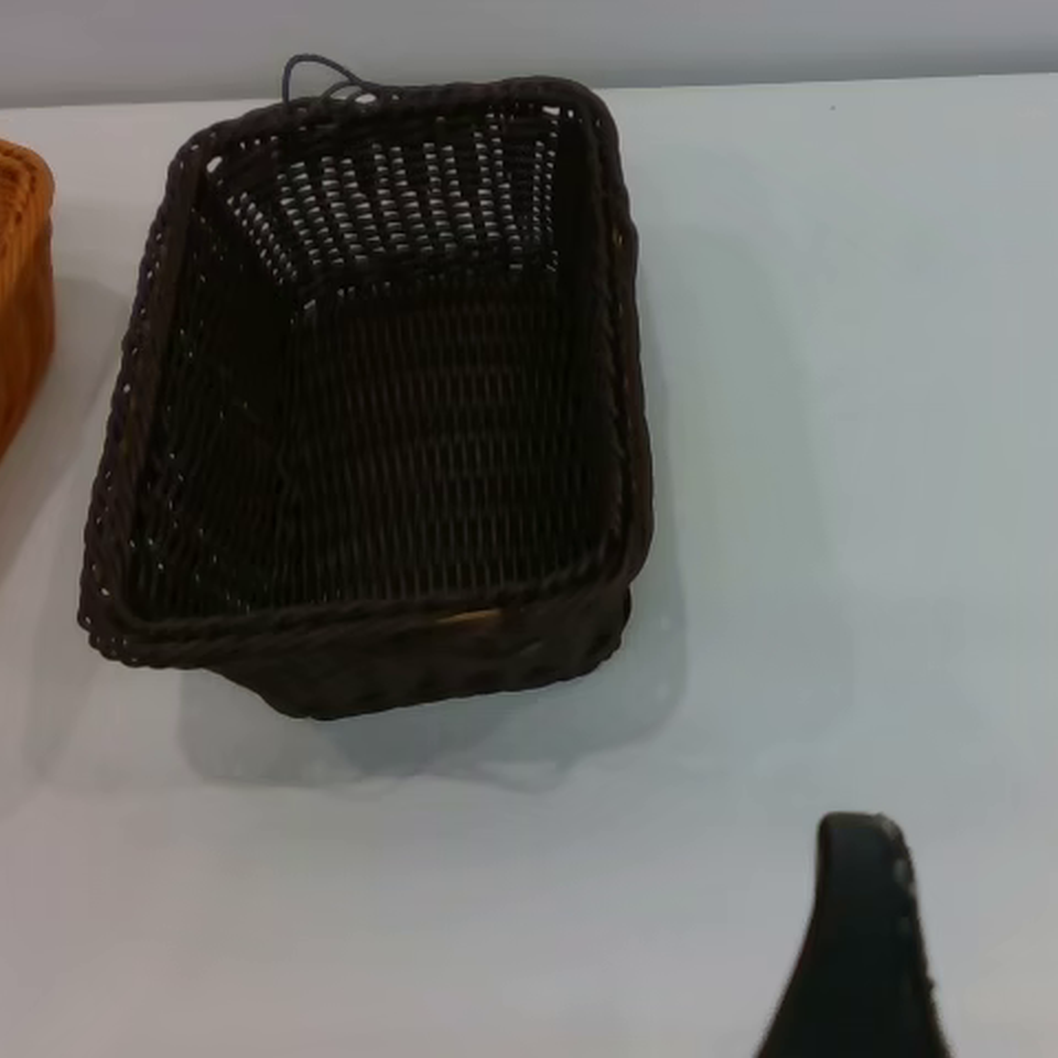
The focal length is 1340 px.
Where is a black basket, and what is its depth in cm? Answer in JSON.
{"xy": [378, 384], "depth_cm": 62.0}
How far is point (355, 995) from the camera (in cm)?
46.7
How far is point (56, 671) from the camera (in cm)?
54.2
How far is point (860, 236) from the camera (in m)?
0.666
